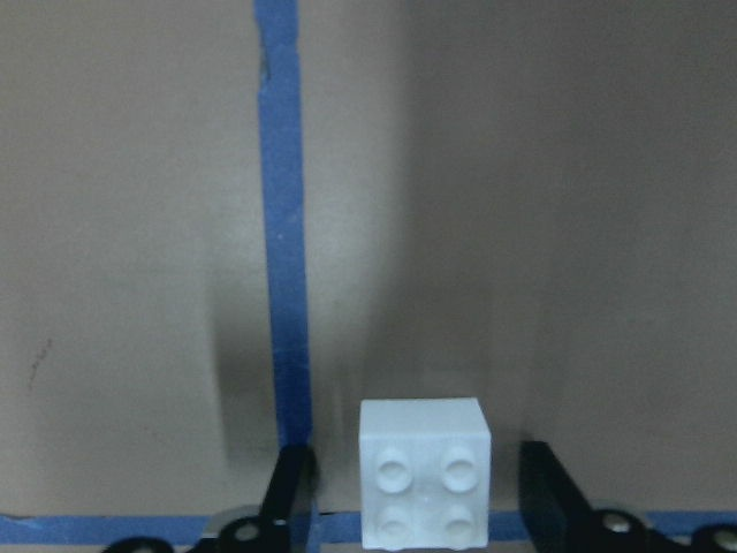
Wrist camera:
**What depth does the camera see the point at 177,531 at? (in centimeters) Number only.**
15.9

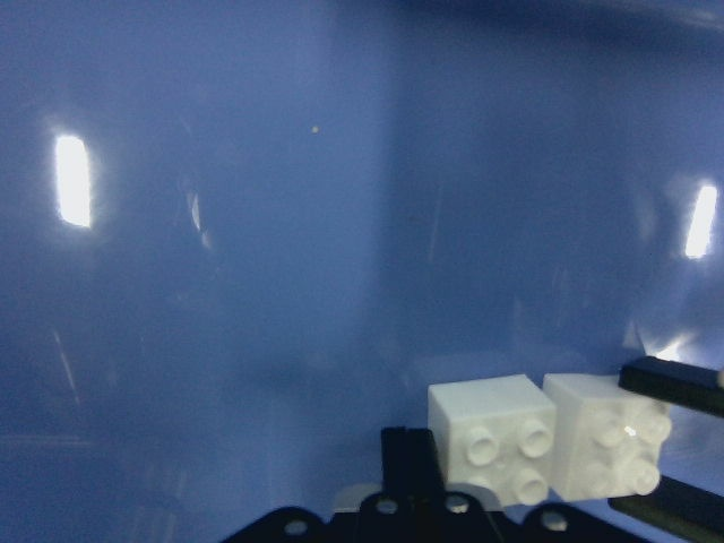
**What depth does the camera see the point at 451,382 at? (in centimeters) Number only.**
16.1

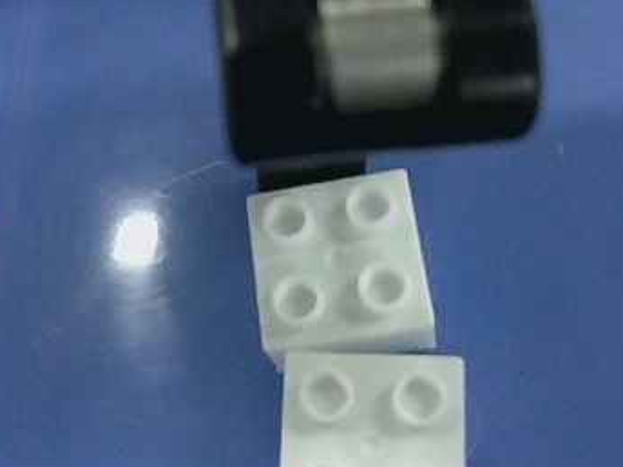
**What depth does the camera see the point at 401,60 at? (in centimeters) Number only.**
6.9

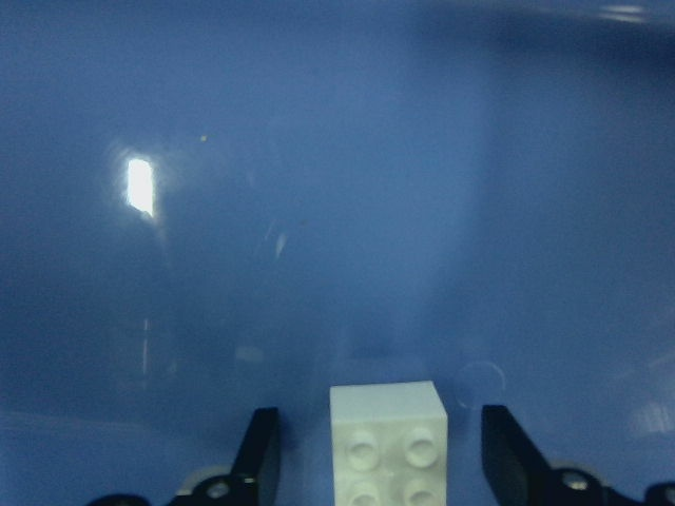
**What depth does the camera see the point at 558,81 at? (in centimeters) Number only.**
13.4

